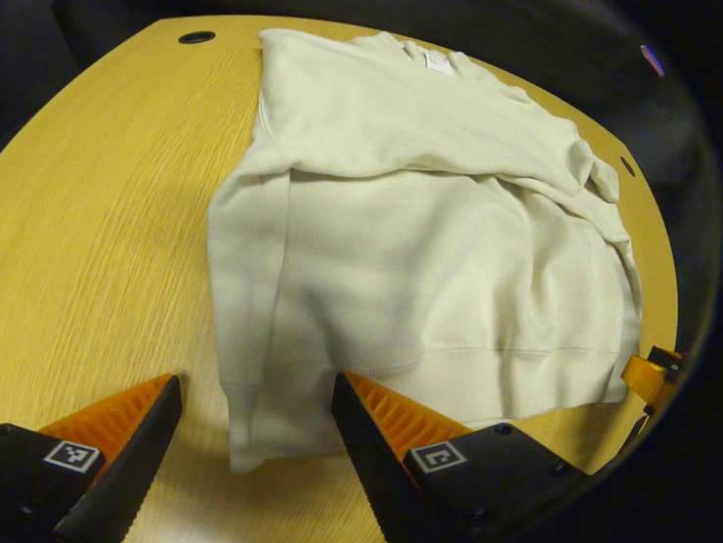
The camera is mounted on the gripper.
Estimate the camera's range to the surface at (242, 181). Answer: approximately 169 millimeters
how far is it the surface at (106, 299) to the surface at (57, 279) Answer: approximately 47 millimeters
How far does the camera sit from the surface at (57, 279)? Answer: approximately 128 millimeters
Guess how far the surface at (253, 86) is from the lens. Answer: approximately 238 millimeters
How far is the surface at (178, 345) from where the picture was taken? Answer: approximately 142 millimeters
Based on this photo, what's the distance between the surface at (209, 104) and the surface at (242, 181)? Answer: approximately 132 millimeters
